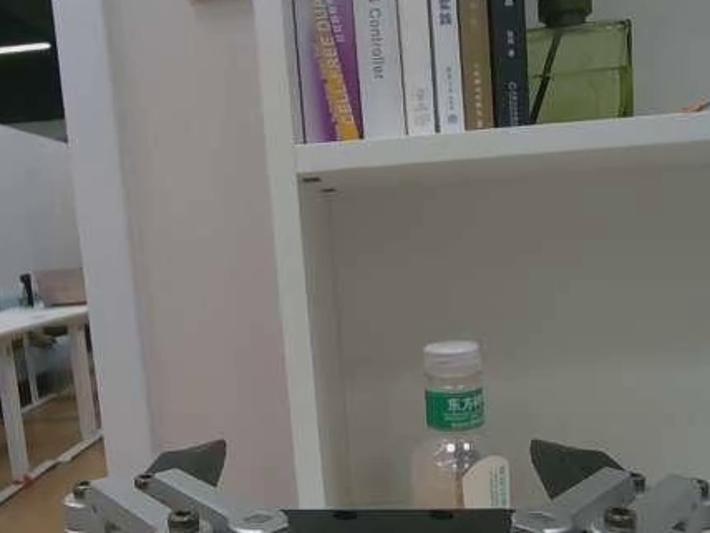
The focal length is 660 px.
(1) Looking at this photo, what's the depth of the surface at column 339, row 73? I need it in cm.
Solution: 47.7 centimetres from the camera.
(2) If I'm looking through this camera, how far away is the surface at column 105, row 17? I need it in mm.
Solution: Maybe 665 millimetres.
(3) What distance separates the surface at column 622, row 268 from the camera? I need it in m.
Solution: Estimated at 0.655 metres.
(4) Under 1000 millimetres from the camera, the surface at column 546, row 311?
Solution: Yes
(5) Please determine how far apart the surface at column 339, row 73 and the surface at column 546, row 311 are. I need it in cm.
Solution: Around 33.1 centimetres.
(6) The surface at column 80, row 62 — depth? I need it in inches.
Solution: The depth is 26.2 inches.
